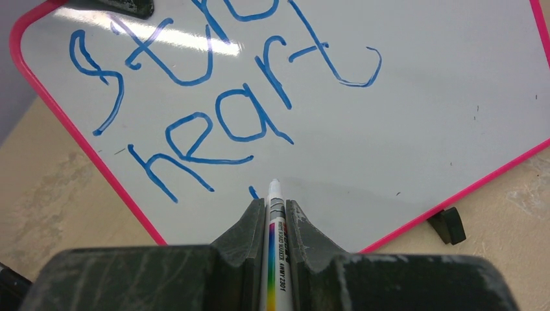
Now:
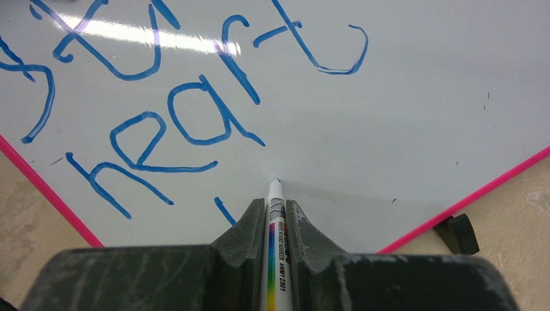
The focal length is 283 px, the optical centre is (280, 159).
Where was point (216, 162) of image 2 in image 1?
[252, 157]
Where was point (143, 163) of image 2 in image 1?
[191, 155]
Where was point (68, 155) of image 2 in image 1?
[129, 146]
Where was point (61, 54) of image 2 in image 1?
[131, 63]
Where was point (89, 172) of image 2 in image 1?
[145, 161]
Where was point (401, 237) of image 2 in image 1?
[402, 226]
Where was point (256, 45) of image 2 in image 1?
[291, 61]
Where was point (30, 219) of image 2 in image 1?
[56, 208]
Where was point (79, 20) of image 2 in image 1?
[148, 36]
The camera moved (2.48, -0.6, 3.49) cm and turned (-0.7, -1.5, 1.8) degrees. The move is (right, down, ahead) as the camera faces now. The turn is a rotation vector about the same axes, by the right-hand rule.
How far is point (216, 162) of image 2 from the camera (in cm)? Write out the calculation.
Match in image 1: (252, 157)
Lens distortion: small
Without the rotation = (252, 157) rotated by (0.7, 1.5, -1.8) degrees = (259, 154)
Parallax in x = 259 - 216 = 43 px
Pixels from centre = 259 - 280 = -21 px
Depth = (focal length × move right - pixels from centre × move ahead) / parallax = (283 × 2.48 - (-21) × 3.49) / 43 = (701.84 - (-73.29)) / 43 = 775.13 / 43 = 18.0 cm
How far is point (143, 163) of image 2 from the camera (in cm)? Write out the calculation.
Match in image 1: (191, 155)
Lens distortion: small
Without the rotation = (191, 155) rotated by (0.7, 1.5, -1.8) degrees = (199, 154)
Parallax in x = 199 - 143 = 56 px
Pixels from centre = 199 - 280 = -81 px
Depth = (focal length × move right - pixels from centre × move ahead) / parallax = (283 × 2.48 - (-81) × 3.49) / 56 = (701.84 - (-282.69)) / 56 = 984.53 / 56 = 17.6 cm
